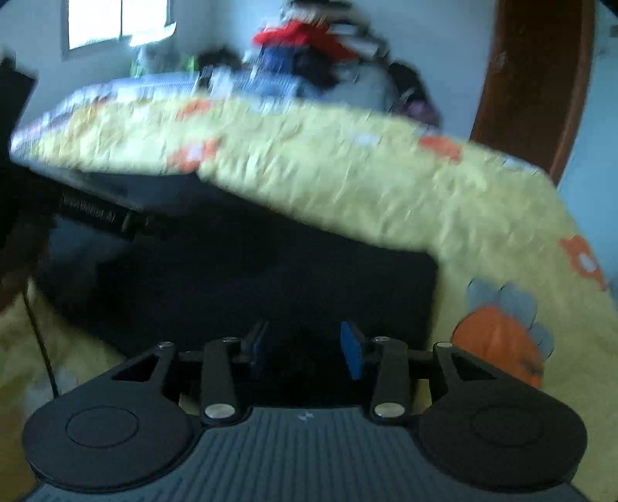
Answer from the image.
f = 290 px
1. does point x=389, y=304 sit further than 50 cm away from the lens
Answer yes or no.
No.
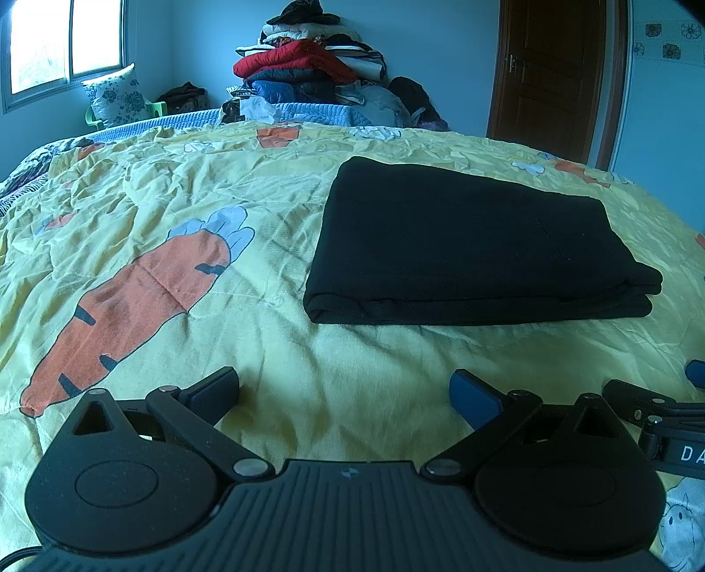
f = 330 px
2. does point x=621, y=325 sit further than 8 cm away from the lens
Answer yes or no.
Yes.
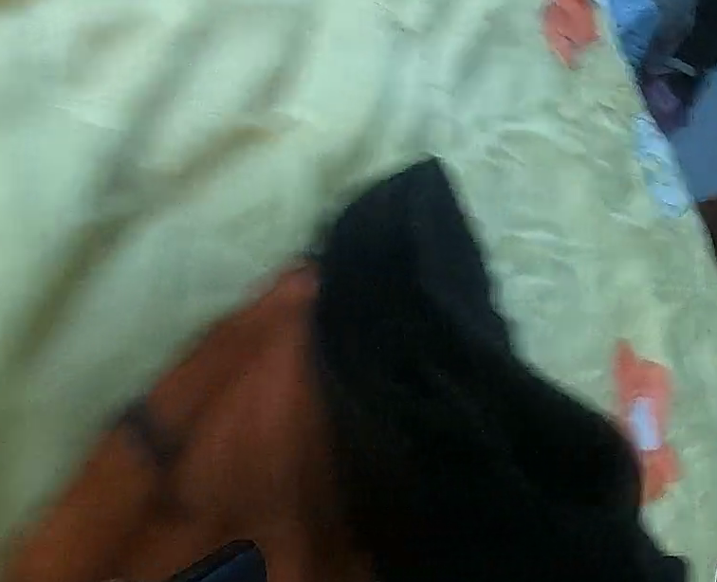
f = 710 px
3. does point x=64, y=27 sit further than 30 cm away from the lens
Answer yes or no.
No.
